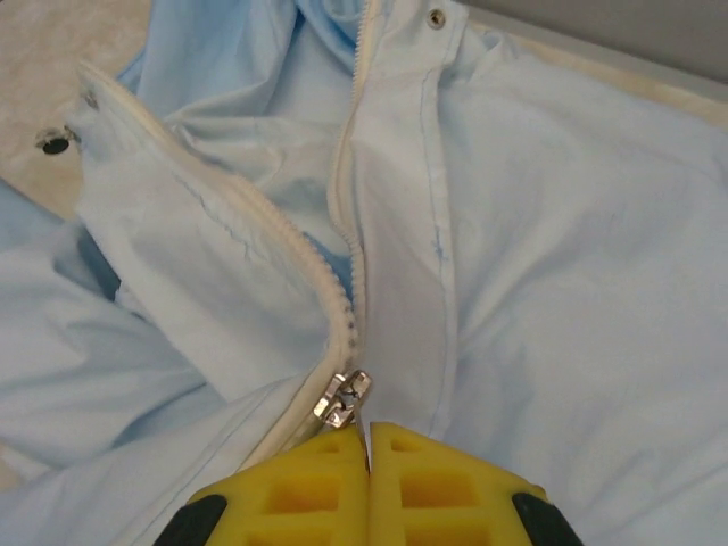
camera-to-point at (x=505, y=412) distance:
21 cm
true distance the point at (x=204, y=64) to the point at (x=143, y=429):
26 cm
depth at the point at (x=143, y=429):
20 cm
the point at (x=38, y=157) distance from lens:
34 cm
